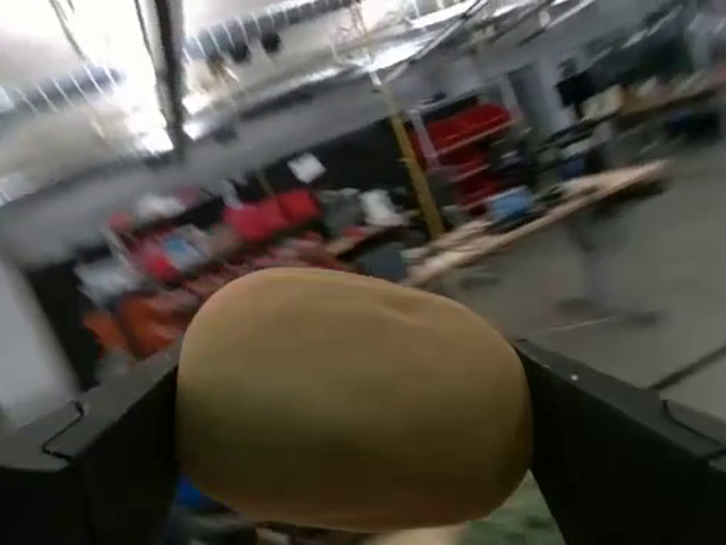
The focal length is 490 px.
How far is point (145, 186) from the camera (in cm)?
432.4
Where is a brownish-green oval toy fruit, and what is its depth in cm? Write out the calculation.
Pixel: (354, 409)
Endpoints: (179, 385), (530, 417)
Size in the image = sqrt((530 - 179)**2 + (417 - 385)**2) = 352 px
True size ~ 6.4 cm
Depth = focal length * true size / size in the image = 490 * 6.4 / 352 = 8.9 cm
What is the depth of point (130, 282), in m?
2.632
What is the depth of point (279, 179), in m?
4.433
